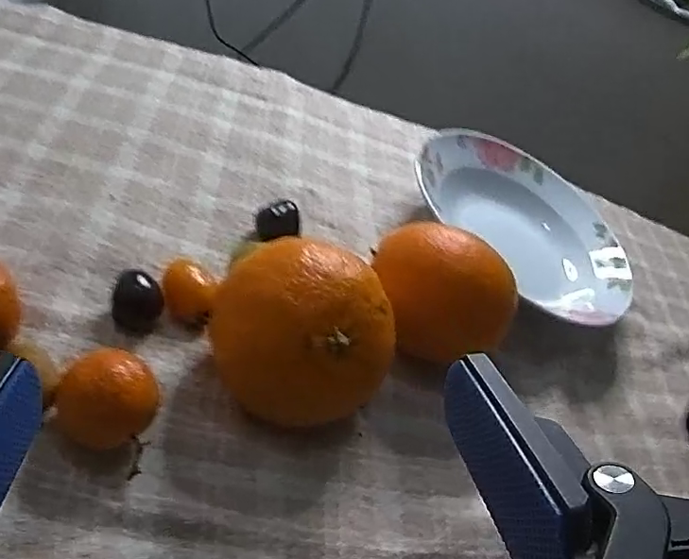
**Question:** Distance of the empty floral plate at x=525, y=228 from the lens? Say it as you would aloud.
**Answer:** forty-two centimetres

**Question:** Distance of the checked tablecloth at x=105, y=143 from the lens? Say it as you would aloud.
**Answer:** thirty centimetres

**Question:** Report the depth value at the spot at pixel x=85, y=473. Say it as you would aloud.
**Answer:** eighteen centimetres

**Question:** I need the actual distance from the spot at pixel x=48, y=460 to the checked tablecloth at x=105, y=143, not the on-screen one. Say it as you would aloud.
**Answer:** nineteen centimetres

